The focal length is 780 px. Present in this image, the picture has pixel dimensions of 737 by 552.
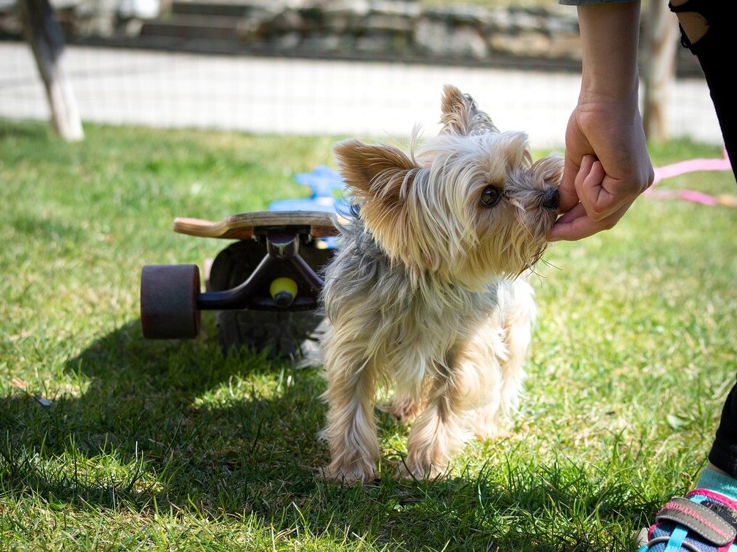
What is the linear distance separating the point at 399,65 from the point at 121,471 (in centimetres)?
1179

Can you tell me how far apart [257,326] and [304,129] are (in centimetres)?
692

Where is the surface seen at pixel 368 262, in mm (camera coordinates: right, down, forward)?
(0, -42, 2499)

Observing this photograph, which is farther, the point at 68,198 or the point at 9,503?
the point at 68,198

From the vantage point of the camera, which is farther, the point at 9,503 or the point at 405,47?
the point at 405,47

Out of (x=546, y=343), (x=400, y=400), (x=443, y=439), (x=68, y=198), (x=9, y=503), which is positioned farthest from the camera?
(x=68, y=198)

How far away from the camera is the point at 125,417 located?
269cm

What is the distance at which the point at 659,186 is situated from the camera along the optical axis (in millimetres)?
7614

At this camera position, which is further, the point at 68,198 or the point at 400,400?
the point at 68,198

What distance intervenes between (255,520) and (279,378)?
3.42ft

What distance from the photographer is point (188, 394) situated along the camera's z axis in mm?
2968

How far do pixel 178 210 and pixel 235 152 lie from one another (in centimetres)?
236

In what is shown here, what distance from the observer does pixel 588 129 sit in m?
1.88

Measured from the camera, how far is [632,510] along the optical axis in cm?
229

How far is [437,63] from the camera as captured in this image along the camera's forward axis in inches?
518

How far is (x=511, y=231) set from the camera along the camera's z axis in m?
2.36

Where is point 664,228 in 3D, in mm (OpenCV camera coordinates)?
(2325, -373, 6092)

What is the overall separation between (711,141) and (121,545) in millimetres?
9980

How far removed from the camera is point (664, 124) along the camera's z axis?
9353 millimetres

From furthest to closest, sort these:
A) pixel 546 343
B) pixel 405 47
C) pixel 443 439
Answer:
pixel 405 47, pixel 546 343, pixel 443 439

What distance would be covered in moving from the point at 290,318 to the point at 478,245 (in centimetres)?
117

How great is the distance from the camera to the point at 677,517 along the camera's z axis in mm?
1759

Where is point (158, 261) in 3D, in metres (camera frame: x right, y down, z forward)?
(-1.16, -0.08, 4.36)
